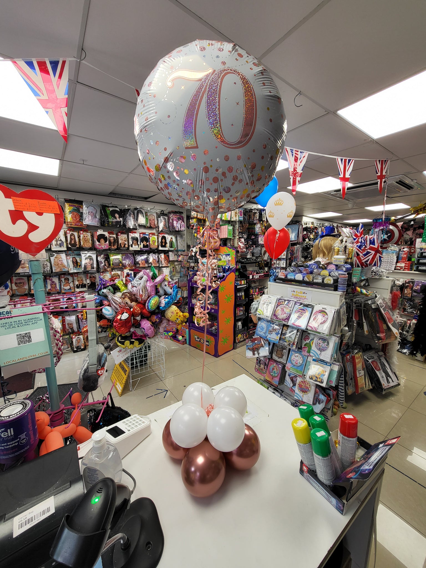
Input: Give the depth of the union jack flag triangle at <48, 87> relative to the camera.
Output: 98.2 centimetres.
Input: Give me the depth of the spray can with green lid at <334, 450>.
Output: 66.4 centimetres.
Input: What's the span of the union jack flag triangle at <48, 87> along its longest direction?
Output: 32.4 centimetres.
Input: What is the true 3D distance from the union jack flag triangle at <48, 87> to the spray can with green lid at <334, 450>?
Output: 150.5 centimetres.
